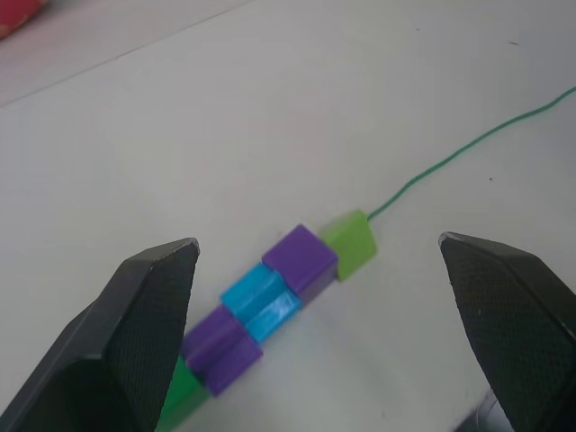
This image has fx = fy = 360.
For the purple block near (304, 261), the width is 3.3 centimeters.
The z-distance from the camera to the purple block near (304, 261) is 17.4 centimeters.
